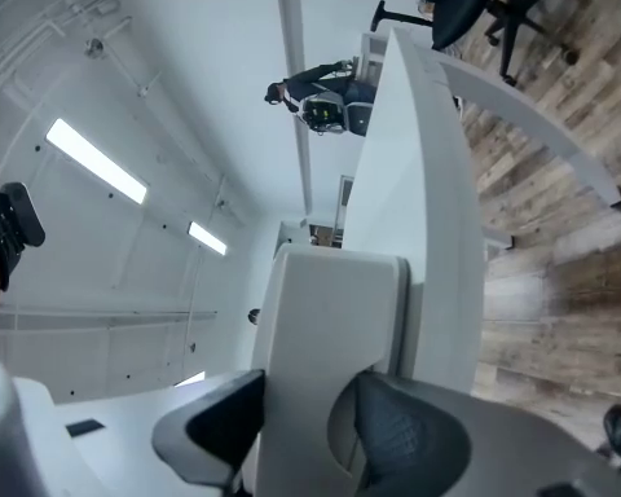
closer to camera: the spot at pixel (242, 145) or the spot at pixel (415, 184)? Answer: the spot at pixel (415, 184)
What's the straight distance from the spot at pixel (246, 124) over to the spot at pixel (415, 184)? Answer: 3.05 m
By how much does the camera's distance to the spot at pixel (217, 256) exceed its distance to the spot at pixel (246, 124)? Answer: 1.76 m
distance from camera to the spot at pixel (198, 115)? Answer: 2.28 m
Quick one: depth of the spot at pixel (241, 117)? Answer: 2.35 m
